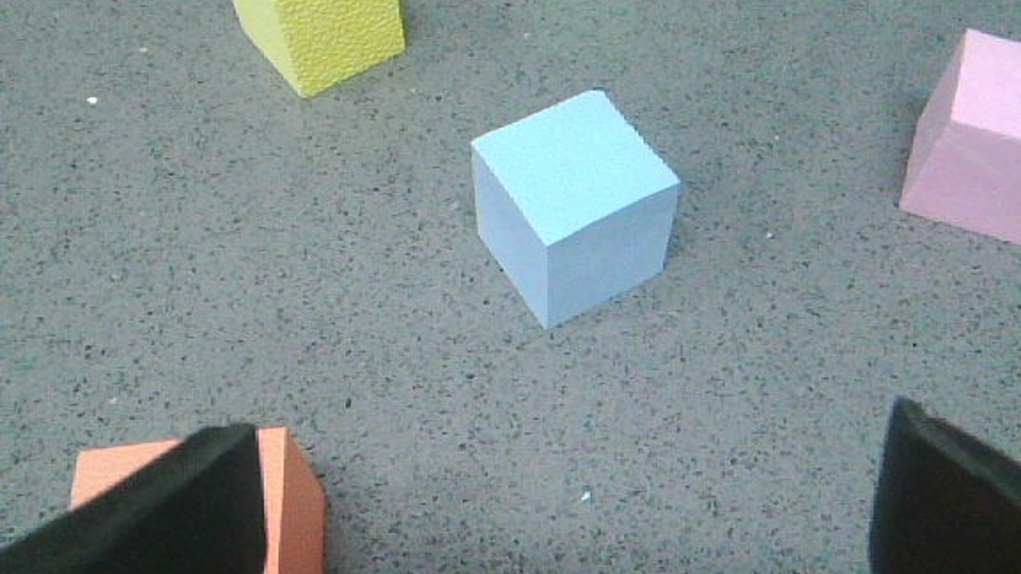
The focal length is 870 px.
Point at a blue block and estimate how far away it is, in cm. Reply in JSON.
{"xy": [576, 201], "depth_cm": 32.1}
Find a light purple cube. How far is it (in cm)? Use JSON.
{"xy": [1011, 151], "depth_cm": 35.2}
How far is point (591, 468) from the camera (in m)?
0.327
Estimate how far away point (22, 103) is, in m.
0.421
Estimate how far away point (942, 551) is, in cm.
8.7
